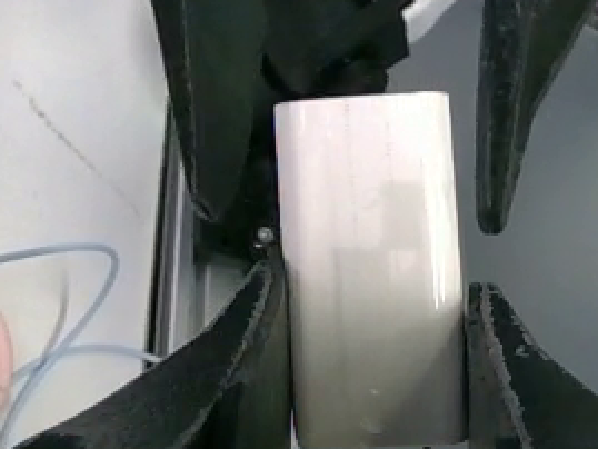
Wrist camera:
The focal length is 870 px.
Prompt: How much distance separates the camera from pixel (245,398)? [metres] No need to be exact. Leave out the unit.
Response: 0.10

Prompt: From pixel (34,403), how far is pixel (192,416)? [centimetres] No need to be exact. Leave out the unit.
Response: 35

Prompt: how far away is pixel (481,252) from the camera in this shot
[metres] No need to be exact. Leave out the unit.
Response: 0.61

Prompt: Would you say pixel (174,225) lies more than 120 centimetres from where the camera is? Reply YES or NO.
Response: NO.

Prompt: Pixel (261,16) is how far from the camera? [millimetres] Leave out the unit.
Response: 204

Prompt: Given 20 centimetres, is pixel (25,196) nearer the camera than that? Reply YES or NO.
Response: NO.

